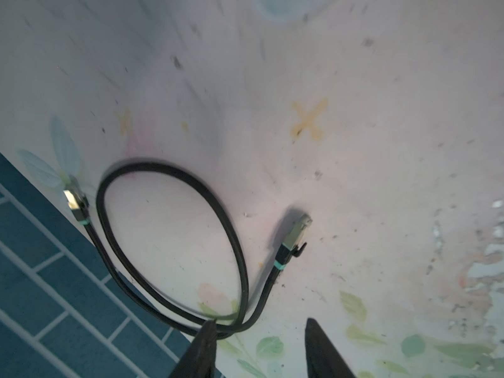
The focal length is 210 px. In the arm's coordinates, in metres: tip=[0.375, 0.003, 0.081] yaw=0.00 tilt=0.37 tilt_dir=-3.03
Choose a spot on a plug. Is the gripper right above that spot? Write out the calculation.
Plug: pixel (296, 229)
Going straight down, the gripper lands at: (289, 238)
Offset right in the picture ~ 0.004 m
Offset up in the picture ~ 0.008 m
Picture right, in the arm's axes = (cos(yaw), sin(yaw)) = (cos(0.00), sin(0.00)) = (1.000, 0.000)
Picture up, in the arm's axes = (-sin(yaw), cos(yaw)) = (0.000, 1.000)
Move = offset right * picture right + offset up * picture up = 0.004 * (1.000, 0.000) + 0.008 * (0.000, 1.000) = (0.004, 0.008) m
New position = tip + move = (0.375, 0.003) + (0.004, 0.008) = (0.379, 0.011) m
Distance to move = sqrt(0.004**2 + 0.008**2) = 0.009 m
Lined up (within 0.02 m)? 0.009 < 0.02, so yes
